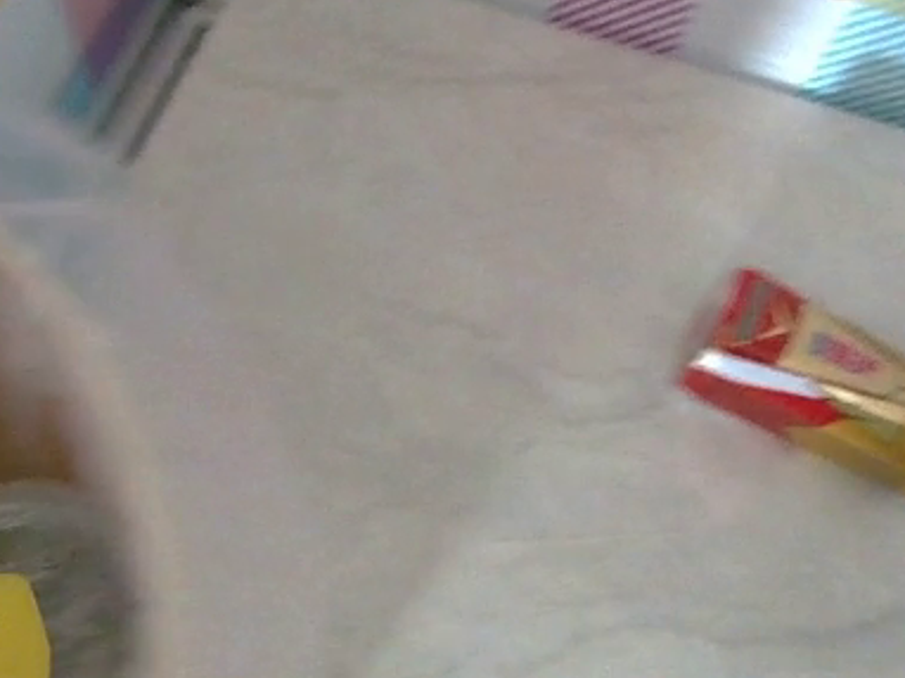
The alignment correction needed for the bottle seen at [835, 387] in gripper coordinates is 0.162 m right and 0.175 m down.
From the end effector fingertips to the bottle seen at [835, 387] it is 0.391 m.
